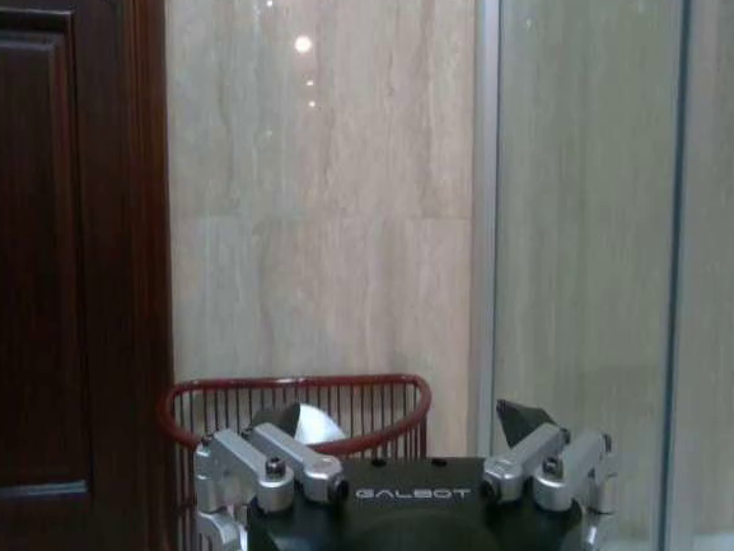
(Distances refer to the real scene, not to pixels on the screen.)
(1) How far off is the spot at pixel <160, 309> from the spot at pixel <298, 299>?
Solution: Estimated: 21.2 cm.
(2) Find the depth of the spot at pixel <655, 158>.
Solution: Close to 36.2 cm.
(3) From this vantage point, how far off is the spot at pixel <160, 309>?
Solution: Maybe 65.3 cm.
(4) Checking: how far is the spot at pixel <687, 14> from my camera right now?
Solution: It's roughly 33.0 cm from the lens.
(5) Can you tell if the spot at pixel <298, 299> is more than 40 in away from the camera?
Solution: No.
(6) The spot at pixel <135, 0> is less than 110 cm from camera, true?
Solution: Yes.
